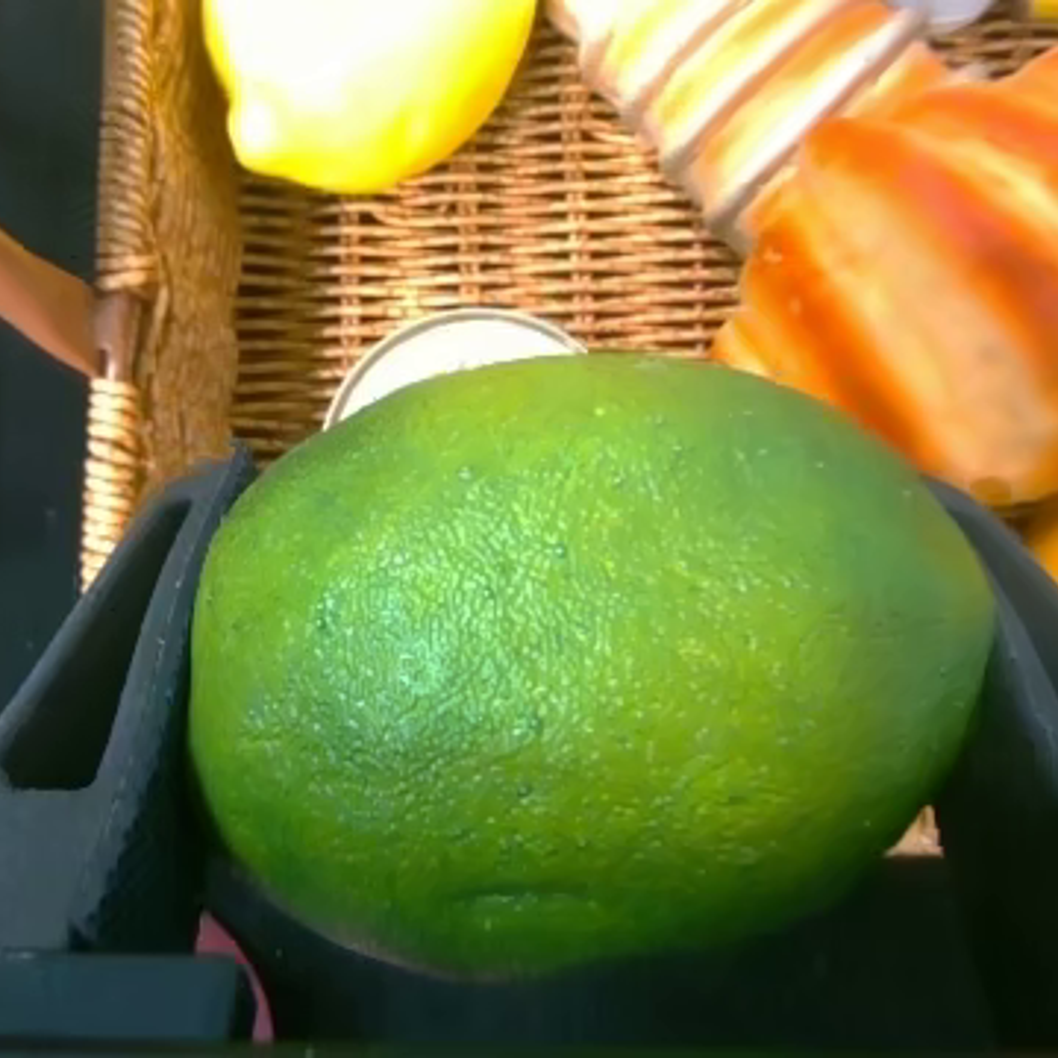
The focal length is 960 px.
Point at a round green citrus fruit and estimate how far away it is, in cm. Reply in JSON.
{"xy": [580, 662], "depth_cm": 7.4}
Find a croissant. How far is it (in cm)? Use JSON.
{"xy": [1024, 239], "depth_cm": 15.8}
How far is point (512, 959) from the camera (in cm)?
8.2
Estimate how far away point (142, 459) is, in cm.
18.2
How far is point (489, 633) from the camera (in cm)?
7.6
